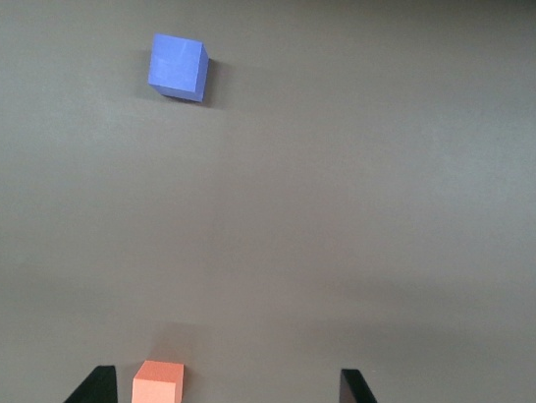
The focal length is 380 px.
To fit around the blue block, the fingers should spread 7.2 centimeters.
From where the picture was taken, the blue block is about 46.1 centimeters away.
